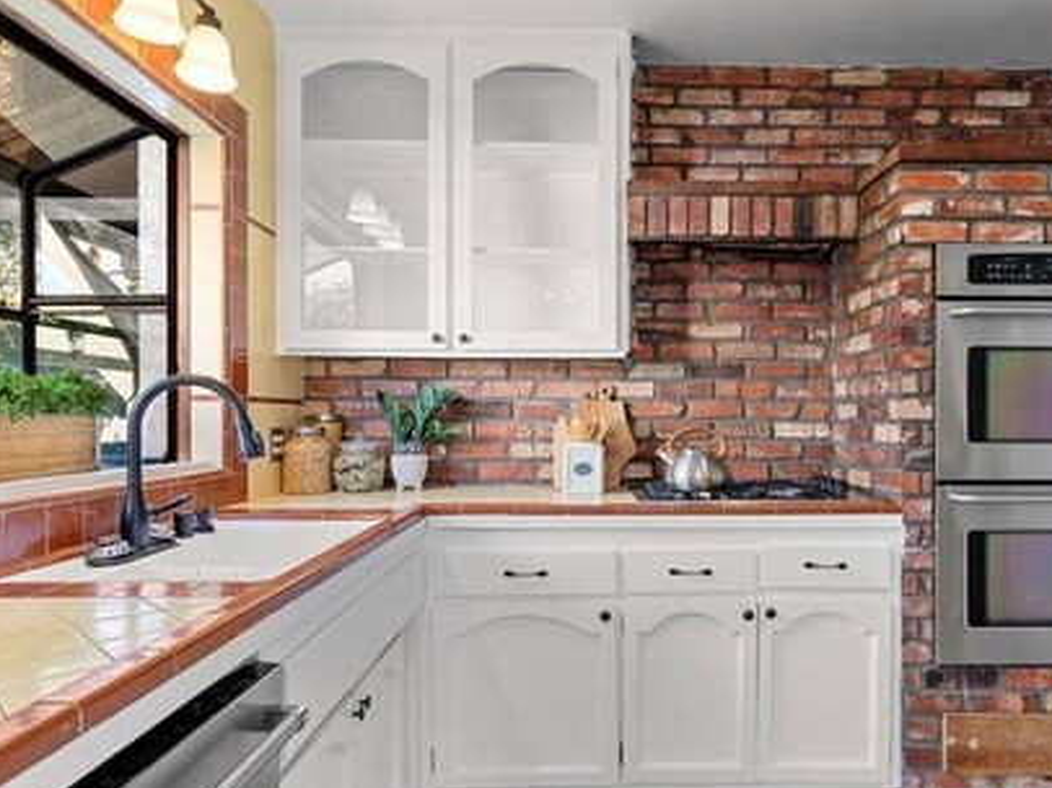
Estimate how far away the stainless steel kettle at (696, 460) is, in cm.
260.7
